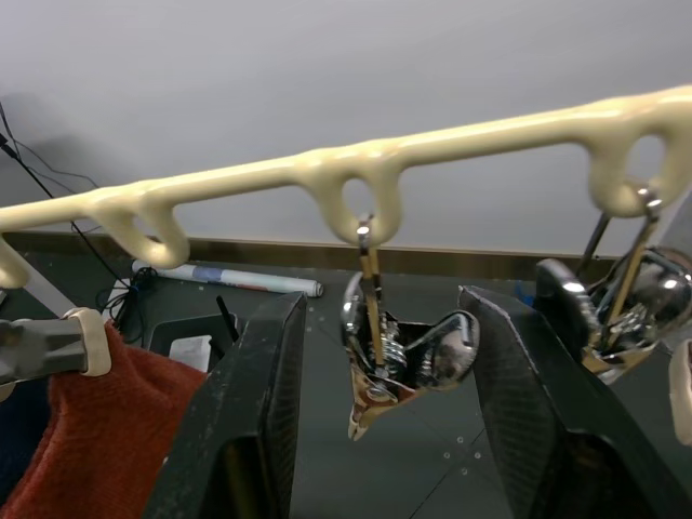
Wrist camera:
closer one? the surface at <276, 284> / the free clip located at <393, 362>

The free clip located at <393, 362>.

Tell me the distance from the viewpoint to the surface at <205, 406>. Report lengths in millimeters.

64 millimeters.

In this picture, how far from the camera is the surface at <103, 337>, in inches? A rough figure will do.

6 inches.

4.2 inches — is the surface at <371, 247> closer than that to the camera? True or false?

True.

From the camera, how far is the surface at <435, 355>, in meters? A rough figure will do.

0.09 meters.

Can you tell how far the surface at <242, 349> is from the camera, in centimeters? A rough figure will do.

7 centimeters.

